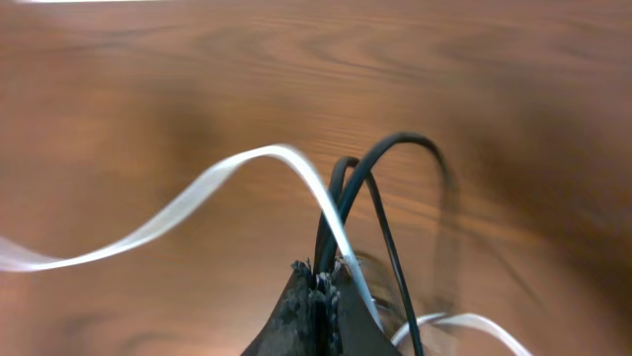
Let me know the depth of the spot at pixel (246,76). -> 50.7 centimeters
Could you check which is nearer to the camera, the spot at pixel (134,72) or the spot at pixel (582,186)? -> the spot at pixel (582,186)
Tell me the distance between the camera and the spot at pixel (541,71). -> 39.0 centimeters
So how far away from us is the spot at pixel (543,291) in this picture? -> 31.2 centimeters
What's the depth to the spot at pixel (120,49)? -> 61.2 centimeters
